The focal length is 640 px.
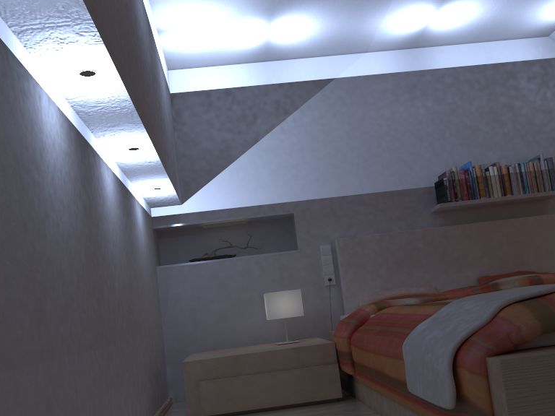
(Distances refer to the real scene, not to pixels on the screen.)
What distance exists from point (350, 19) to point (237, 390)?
98.0 inches

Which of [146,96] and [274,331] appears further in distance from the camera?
[274,331]

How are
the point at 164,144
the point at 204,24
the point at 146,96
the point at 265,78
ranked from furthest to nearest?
the point at 265,78
the point at 204,24
the point at 164,144
the point at 146,96

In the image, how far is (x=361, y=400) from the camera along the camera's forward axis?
134 inches

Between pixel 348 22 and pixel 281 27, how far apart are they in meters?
0.45

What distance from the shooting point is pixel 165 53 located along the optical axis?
4464mm

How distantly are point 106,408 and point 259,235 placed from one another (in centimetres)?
264

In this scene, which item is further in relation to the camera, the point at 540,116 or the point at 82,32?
the point at 540,116

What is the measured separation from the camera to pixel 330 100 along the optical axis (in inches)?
189

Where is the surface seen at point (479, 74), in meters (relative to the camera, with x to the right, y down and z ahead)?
(1.54, -1.01, 4.91)

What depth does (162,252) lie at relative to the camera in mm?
4830

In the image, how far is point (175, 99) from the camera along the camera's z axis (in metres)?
4.73

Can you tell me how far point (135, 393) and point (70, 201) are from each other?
48.6 inches

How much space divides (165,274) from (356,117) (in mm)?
1813

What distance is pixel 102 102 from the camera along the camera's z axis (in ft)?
7.78

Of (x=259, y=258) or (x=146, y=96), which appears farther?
(x=259, y=258)

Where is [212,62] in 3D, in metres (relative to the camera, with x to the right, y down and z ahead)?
(-0.47, -1.06, 4.71)

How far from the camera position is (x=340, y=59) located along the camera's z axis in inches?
191

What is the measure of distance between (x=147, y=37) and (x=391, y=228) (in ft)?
7.34

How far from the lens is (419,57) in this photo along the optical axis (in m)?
4.90

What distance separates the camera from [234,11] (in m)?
3.97

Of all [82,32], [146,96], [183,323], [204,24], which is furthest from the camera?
[183,323]

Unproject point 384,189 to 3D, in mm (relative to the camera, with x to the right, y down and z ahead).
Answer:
(784, -135, 4714)
